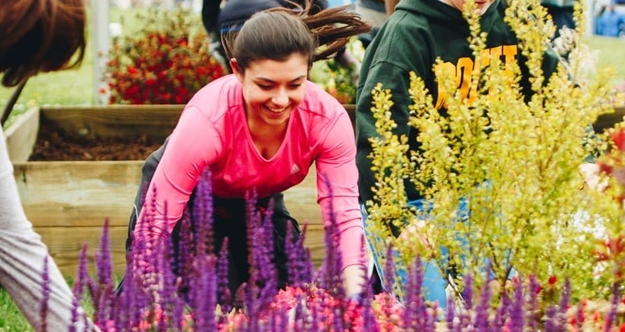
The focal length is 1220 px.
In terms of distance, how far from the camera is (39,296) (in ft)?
8.52

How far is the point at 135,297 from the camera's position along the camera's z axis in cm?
255

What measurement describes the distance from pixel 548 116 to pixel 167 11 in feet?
20.4

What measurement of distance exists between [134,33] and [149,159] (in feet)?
14.3

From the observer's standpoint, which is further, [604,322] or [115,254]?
[115,254]

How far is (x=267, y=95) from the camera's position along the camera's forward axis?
3.56 meters

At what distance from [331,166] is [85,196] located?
83.1 inches

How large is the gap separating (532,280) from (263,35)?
4.44 feet

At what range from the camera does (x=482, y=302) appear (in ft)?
7.97

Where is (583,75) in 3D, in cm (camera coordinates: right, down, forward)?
(74, -25, 333)

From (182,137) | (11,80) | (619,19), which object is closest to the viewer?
(11,80)

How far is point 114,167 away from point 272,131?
195 centimetres

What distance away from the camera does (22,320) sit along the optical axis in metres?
5.04

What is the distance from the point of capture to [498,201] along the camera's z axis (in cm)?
315

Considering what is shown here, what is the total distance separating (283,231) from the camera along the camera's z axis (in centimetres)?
427

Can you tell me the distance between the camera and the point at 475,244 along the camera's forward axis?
10.5 ft

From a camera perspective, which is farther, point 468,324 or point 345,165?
point 345,165

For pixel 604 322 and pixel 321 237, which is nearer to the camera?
pixel 604 322

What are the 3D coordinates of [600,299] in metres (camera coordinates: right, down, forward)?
(0.71, 0.33, 3.03)

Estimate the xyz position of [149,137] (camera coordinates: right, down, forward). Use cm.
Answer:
(-97, -17, 724)

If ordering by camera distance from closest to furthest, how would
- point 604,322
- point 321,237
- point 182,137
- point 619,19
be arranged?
point 604,322 → point 182,137 → point 321,237 → point 619,19

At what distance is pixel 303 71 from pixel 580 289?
1057 mm

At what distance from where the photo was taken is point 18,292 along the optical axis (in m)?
2.61
